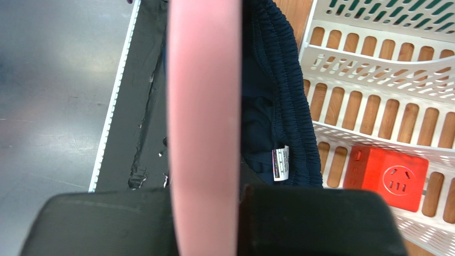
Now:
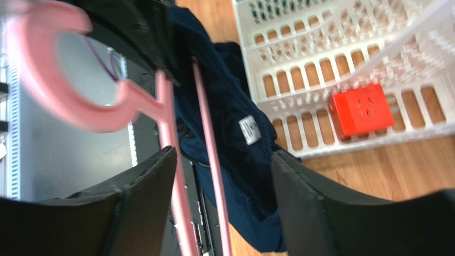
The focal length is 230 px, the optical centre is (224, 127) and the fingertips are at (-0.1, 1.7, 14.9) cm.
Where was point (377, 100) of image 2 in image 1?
[415, 179]
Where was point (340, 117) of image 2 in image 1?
[366, 172]
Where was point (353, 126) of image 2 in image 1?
[375, 190]
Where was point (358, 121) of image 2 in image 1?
[382, 188]
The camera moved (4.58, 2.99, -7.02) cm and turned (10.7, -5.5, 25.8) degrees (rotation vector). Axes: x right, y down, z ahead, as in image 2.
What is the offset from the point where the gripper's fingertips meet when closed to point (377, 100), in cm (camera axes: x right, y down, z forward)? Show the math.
Same point in image 1: (415, 179)
Lens distortion: small
Corrected for the turn = (415, 179) rotated by (-10.7, 5.5, -25.8) degrees = (475, 125)
Disparity in x = 475 - 377 = 98 px
Pixels from centre = 475 - 224 = 251 px
Depth = (focal length * move right - pixels from centre * move ahead) / disparity = (230 * 4.58 - 251 * (-7.02)) / 98 = (1053.4 - (-1762.02)) / 98 = 2815.42 / 98 = 28.7 cm
Right of the camera ~ 19.3 cm
Down from the camera ~ -3.4 cm
Offset = (right, down, depth) - fingertips = (19.3, -3.4, 28.7) - (-0.1, 1.7, 14.9) = (19.4, -5.1, 13.8) cm
Between the fingers? no
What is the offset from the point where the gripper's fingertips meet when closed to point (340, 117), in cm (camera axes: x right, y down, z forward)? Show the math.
Same point in image 1: (366, 172)
Lens distortion: small
Corrected for the turn = (366, 172) rotated by (-10.7, 5.5, -25.8) degrees = (419, 142)
Disparity in x = 419 - 340 = 79 px
Pixels from centre = 419 - 224 = 195 px
Depth = (focal length * move right - pixels from centre * move ahead) / disparity = (230 * 4.58 - 195 * (-7.02)) / 79 = (1053.4 - (-1368.9)) / 79 = 2422.3 / 79 = 30.7 cm
Right of the camera = (x - centre x) * depth / focal length = (340 - 224) * 30.7 / 230 = 15.5 cm
Down from the camera = (y - centre y) * depth / focal length = (117 - 127) * 30.7 / 230 = -1.3 cm
Offset = (right, down, depth) - fingertips = (15.5, -1.3, 30.7) - (-0.1, 1.7, 14.9) = (15.6, -3.0, 15.8) cm
Between the fingers? no
